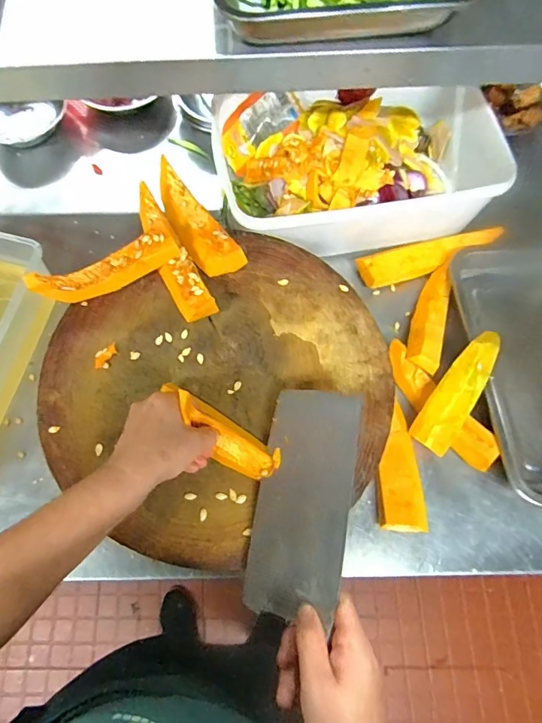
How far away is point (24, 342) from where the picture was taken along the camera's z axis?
550 millimetres

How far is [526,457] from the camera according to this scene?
60.2 cm

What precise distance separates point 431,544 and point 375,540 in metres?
0.07

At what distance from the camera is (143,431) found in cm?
36.7

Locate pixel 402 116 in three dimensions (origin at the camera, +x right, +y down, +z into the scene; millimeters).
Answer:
(206, -392, 733)

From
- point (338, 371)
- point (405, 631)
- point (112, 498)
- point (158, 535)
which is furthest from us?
point (405, 631)

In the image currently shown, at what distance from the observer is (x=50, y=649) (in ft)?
3.84

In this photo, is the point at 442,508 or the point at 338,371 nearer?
the point at 338,371

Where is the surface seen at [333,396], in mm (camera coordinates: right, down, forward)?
(58, 35, 431)

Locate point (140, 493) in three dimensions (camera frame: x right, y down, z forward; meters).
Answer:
(-0.108, 0.108, 0.342)

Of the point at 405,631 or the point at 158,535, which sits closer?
the point at 158,535

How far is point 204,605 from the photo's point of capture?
4.162 ft

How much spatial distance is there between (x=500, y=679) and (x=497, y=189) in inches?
51.68

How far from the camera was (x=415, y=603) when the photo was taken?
4.156ft

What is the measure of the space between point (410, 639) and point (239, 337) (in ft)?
3.79

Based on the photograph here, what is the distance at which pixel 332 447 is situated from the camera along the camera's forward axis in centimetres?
41.6

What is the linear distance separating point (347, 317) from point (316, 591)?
0.30 metres

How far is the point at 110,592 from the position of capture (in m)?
1.23

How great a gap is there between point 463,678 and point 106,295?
1.39 metres

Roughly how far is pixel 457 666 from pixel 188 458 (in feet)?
4.23

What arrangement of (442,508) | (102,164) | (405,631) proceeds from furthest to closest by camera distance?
(405,631) → (102,164) → (442,508)

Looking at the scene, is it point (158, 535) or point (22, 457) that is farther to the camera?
point (22, 457)

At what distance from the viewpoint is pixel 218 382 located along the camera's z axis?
0.50 meters
